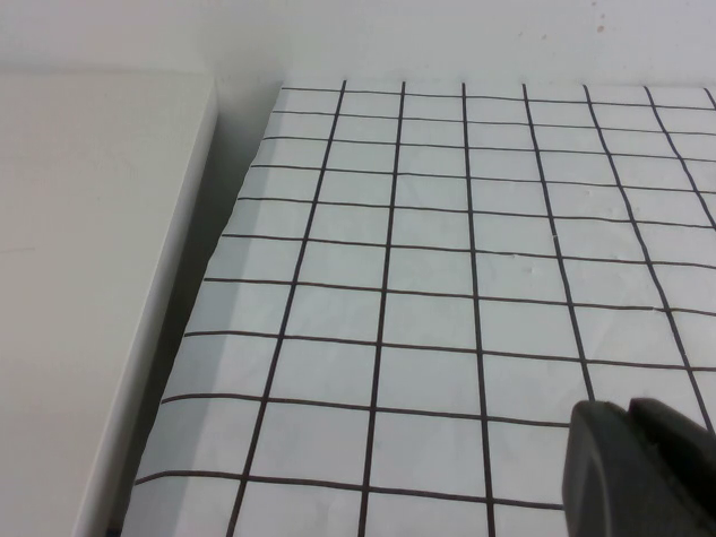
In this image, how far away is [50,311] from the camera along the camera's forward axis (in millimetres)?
366

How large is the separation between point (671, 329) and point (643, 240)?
78 mm

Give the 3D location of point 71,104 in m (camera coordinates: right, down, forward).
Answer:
(-0.231, -0.133, 0.557)

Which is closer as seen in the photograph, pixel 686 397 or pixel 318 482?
pixel 318 482

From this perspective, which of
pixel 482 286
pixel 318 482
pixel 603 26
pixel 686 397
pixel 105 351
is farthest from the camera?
pixel 603 26

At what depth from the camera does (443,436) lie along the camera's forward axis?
30.3 centimetres

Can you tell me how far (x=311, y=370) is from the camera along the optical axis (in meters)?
0.333

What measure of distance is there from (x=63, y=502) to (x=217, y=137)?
42.4 cm

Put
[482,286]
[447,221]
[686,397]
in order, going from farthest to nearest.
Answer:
[447,221] > [482,286] > [686,397]

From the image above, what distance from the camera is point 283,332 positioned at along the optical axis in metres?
0.354

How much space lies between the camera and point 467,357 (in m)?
0.340

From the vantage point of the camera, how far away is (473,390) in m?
0.323

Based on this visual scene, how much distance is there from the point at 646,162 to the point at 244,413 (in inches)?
13.34

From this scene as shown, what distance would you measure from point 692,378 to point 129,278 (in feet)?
0.982

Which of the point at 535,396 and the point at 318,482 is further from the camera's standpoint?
the point at 535,396

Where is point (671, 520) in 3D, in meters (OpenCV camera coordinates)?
(0.035, 0.028, 0.076)

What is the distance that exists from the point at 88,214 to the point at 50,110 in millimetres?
160

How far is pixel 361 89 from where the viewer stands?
581mm

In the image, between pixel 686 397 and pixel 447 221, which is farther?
pixel 447 221

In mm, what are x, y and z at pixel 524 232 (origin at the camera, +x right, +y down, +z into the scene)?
(102, -22, 423)

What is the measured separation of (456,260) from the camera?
0.401m

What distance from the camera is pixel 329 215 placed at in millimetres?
437

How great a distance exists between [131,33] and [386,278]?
35.1 centimetres
